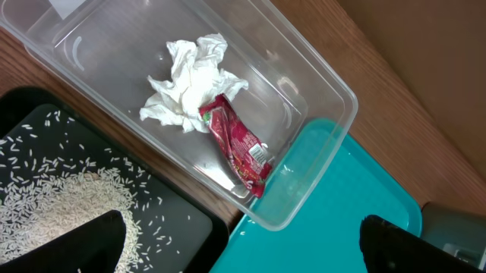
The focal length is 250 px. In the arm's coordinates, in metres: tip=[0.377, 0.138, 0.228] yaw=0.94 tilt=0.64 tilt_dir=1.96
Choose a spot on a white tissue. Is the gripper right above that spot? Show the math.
White tissue: at (200, 82)
Spot straight below the gripper: (176, 177)
Offset right in the picture: about 0.017 m
Offset up in the picture: about 0.109 m
Picture right, in the arm's axes = (cos(yaw), sin(yaw)) = (cos(0.94), sin(0.94)) = (0.590, 0.808)
Picture up, in the arm's axes = (-sin(yaw), cos(yaw)) = (-0.808, 0.590)
Move = offset right * picture right + offset up * picture up = 0.017 * (0.590, 0.808) + 0.109 * (-0.808, 0.590) = (-0.078, 0.078) m
Goal = tip + move = (0.377, 0.138) + (-0.078, 0.078) = (0.299, 0.216) m
Length of the move = sqrt((-0.078)^2 + 0.078^2) = 0.110 m
Lined up (within 0.02 m)? 0.110 >= 0.02, so no
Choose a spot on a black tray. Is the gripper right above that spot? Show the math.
Black tray: at (198, 234)
Spot straight below the gripper: (176, 177)
Offset right in the picture: about 0.029 m
Offset up in the picture: about -0.074 m
Picture right, in the arm's axes = (cos(yaw), sin(yaw)) = (cos(0.94), sin(0.94)) = (0.590, 0.808)
Picture up, in the arm's axes = (-sin(yaw), cos(yaw)) = (-0.808, 0.590)
Move = offset right * picture right + offset up * picture up = 0.029 * (0.590, 0.808) + (-0.074) * (-0.808, 0.590) = (0.077, -0.020) m
Goal = tip + move = (0.377, 0.138) + (0.077, -0.020) = (0.454, 0.118) m
Length of the move = sqrt(0.077^2 + (-0.020)^2) = 0.080 m
Lined up (within 0.02 m)? 0.080 >= 0.02, so no
